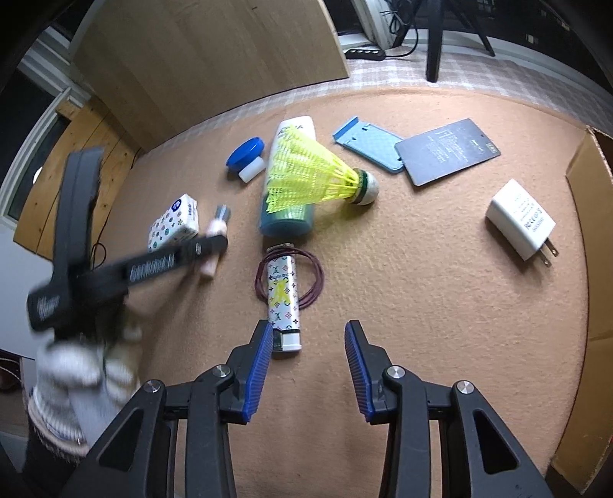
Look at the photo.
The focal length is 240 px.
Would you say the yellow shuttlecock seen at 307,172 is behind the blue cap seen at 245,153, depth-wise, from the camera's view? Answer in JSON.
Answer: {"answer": false}
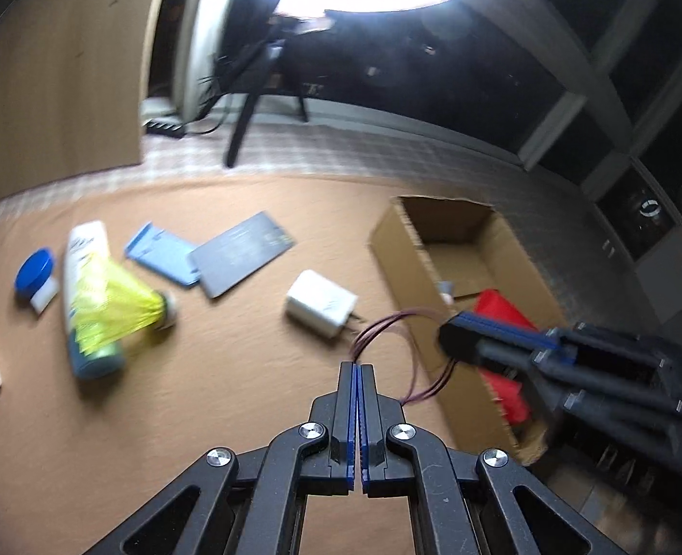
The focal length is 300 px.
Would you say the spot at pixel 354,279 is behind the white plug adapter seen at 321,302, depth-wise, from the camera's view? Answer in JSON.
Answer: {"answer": true}
